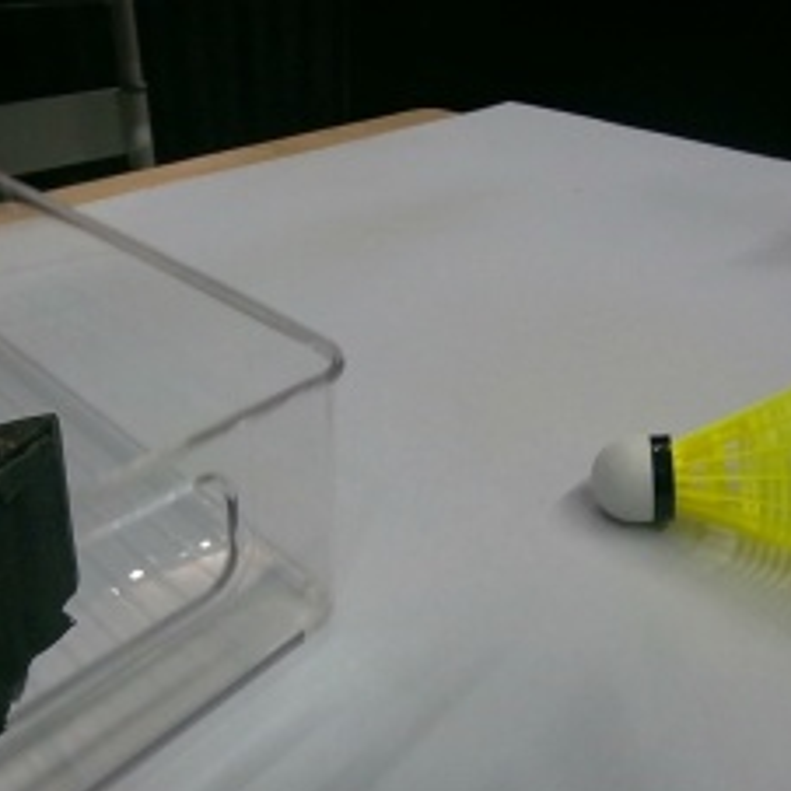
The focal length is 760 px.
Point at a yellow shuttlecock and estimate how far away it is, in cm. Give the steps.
Pixel: (743, 477)
Edge pixels: (735, 415), (780, 547)
Apparent size = √((780 - 735)² + (547 - 415)²) = 139 px
Actual size ≈ 4.1 cm
Depth = focal length × actual size / apparent size = 760 × 4.1 / 139 = 22.4 cm
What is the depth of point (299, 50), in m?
1.287
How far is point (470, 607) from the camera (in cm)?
21.2
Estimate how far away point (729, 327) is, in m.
0.359
